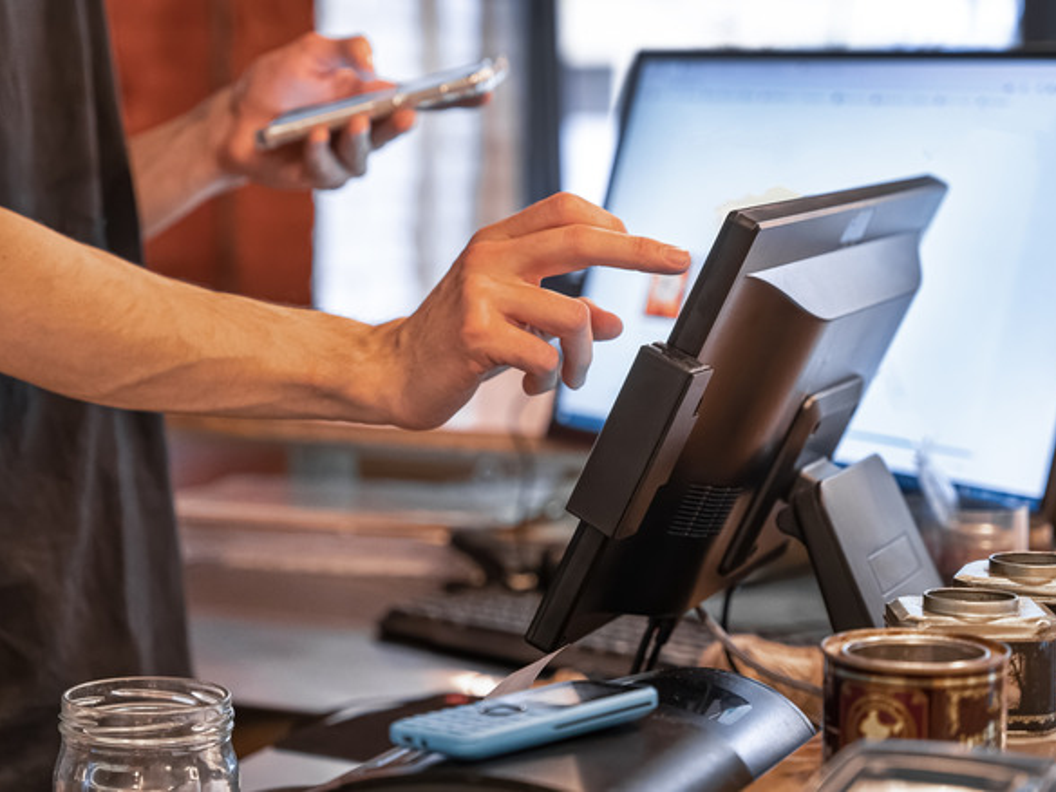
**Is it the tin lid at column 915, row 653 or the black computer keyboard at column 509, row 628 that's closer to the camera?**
the tin lid

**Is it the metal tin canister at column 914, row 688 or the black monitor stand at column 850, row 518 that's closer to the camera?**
the metal tin canister

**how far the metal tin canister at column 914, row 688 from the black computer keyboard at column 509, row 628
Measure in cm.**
98.5 centimetres

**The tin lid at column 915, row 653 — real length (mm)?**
85 millimetres

